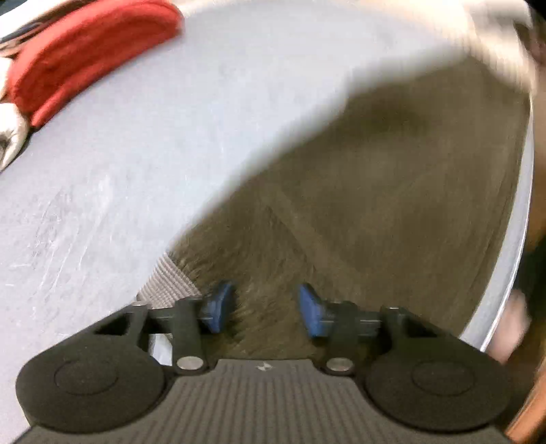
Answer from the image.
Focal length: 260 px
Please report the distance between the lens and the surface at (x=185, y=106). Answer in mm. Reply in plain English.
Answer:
The range from the camera to the surface at (x=185, y=106) is 318 millimetres.
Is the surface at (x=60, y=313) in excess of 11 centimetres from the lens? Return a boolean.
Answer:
true
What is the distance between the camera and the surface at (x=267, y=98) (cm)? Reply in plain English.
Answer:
The range from the camera to the surface at (x=267, y=98) is 30.4 centimetres.
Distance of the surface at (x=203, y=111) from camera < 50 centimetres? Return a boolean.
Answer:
true
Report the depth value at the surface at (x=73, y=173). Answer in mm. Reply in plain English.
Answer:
The surface at (x=73, y=173) lies at roughly 278 millimetres from the camera.
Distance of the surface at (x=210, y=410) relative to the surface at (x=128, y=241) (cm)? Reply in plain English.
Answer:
The surface at (x=128, y=241) and the surface at (x=210, y=410) sit about 19.6 centimetres from each other.
